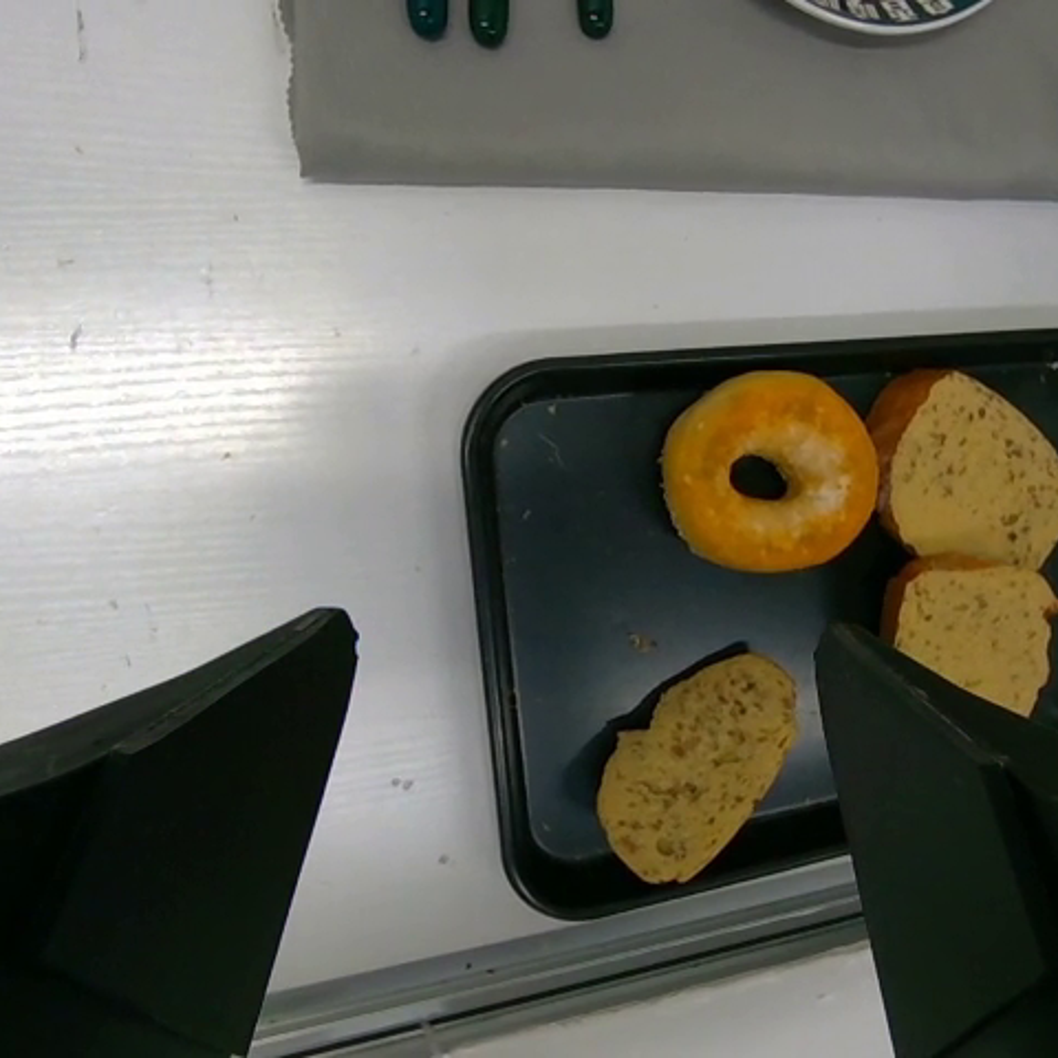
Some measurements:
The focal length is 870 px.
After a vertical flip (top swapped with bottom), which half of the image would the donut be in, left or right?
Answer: Right.
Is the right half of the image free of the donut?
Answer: No.
